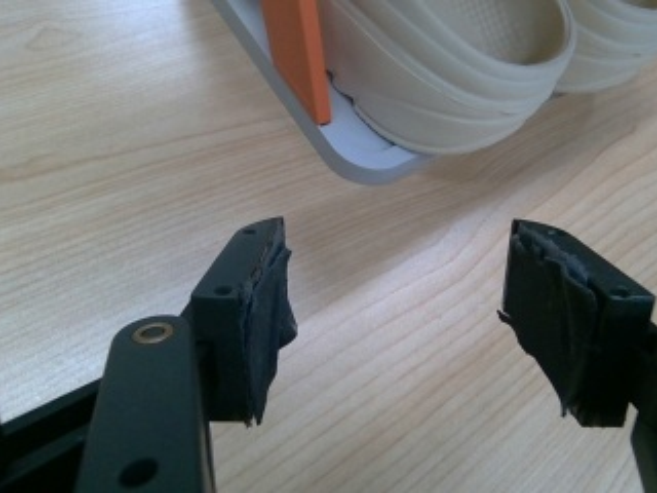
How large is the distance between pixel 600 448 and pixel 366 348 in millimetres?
103

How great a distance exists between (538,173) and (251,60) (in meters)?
0.15

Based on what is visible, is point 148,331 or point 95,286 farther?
point 95,286

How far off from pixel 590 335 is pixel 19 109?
0.667 ft

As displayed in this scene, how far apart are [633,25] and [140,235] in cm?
22.7

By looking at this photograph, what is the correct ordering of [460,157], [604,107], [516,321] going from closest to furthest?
[516,321] → [460,157] → [604,107]

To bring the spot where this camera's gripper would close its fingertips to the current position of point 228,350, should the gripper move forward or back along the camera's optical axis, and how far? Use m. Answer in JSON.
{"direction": "back", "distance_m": 0.039}

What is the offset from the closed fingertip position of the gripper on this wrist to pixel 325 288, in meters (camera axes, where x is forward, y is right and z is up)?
(0.062, -0.017, -0.014)

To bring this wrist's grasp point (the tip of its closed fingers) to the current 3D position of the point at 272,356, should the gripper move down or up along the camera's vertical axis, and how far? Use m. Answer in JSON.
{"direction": "down", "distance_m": 0.020}

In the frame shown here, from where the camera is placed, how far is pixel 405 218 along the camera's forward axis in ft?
0.64

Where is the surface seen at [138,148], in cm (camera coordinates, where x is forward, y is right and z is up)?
(18.0, -7.5, 3.8)

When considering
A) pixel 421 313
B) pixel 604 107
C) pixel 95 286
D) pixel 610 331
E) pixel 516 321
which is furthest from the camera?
pixel 604 107

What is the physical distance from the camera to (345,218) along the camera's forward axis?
18.7 cm

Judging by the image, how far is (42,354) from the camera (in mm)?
143

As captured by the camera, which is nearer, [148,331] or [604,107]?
[148,331]

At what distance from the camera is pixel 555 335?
82 mm

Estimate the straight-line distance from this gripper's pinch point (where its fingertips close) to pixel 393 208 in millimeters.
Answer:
86

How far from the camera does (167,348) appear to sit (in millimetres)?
65

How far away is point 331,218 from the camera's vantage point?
0.19m

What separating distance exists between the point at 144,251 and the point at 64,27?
111mm

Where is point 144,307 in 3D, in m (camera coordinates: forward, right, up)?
(0.156, -0.063, -0.021)

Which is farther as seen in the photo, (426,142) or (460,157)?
(460,157)

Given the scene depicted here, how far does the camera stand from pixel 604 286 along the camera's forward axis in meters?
0.07

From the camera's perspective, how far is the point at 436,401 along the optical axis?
0.16m

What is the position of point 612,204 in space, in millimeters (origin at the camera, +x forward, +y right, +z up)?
(226, 150, 22)

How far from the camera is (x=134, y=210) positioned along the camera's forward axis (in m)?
0.17

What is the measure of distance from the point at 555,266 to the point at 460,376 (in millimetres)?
99
